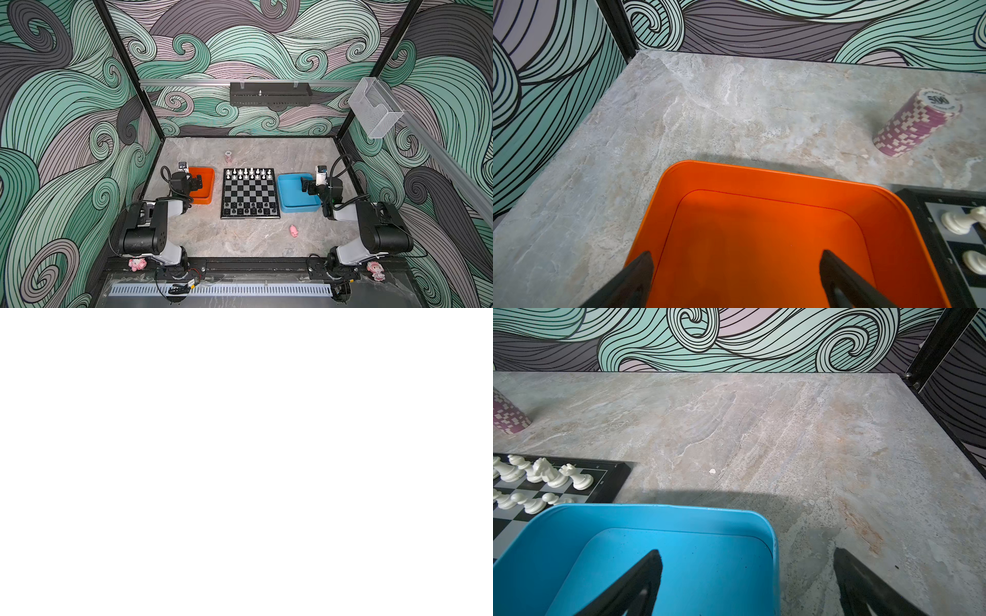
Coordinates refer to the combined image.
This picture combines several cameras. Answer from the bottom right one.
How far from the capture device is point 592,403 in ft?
1.103

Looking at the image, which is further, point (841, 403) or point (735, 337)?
point (735, 337)

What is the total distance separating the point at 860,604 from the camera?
0.078 meters

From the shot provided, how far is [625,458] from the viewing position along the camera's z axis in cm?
24.3

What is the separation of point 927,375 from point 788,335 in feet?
0.971

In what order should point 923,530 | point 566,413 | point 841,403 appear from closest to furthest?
point 923,530, point 841,403, point 566,413

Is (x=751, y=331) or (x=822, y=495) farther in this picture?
(x=751, y=331)

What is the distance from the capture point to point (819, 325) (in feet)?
1.138

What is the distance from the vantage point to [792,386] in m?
0.339

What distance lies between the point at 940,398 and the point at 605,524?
558 millimetres

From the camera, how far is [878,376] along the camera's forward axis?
1.122 feet

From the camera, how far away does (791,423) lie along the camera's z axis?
0.271m

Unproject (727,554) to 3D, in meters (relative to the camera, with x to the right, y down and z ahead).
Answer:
(-0.017, 0.082, 0.158)

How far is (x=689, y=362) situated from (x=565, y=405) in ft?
0.858

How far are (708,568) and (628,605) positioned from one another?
91 mm

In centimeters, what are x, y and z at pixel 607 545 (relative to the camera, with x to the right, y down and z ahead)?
(-13.5, 7.8, 16.7)

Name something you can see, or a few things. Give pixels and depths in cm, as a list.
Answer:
- empty blue tray [653, 512]: 13.9 cm

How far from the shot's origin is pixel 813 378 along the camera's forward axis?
0.350m
